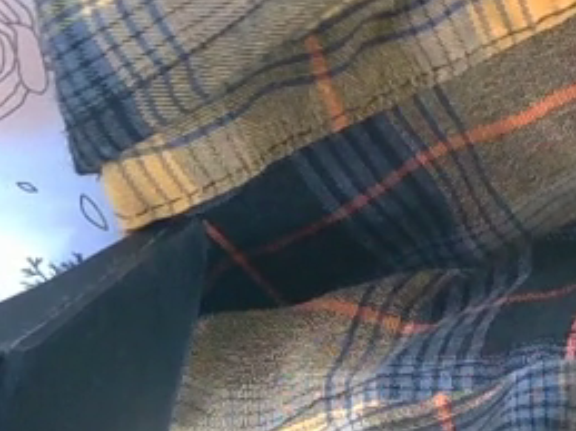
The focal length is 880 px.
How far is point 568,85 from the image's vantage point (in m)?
0.13

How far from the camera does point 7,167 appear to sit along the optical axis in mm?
149

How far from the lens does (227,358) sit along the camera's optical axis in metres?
0.15

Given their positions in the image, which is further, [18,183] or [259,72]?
[18,183]

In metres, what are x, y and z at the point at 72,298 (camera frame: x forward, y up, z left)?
(0.110, -0.010, 0.025)

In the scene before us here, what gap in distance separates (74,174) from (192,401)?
0.04m

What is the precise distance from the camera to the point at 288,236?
144 mm

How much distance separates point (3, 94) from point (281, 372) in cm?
6.2

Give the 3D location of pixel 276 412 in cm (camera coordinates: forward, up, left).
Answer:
(14.9, -3.2, 0.1)

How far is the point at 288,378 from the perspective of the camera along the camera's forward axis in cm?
14.9

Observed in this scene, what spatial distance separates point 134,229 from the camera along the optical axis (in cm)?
14.0

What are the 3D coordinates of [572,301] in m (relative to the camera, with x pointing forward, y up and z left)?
(0.137, -0.014, -0.046)

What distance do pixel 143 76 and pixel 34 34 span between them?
0.89 inches

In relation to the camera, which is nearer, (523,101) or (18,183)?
(523,101)

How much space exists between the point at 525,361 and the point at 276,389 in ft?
0.14

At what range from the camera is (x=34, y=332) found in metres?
0.10

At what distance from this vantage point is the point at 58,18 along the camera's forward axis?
0.12 m

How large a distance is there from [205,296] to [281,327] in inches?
0.55

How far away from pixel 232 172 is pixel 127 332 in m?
0.03

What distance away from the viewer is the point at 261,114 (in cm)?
13.0
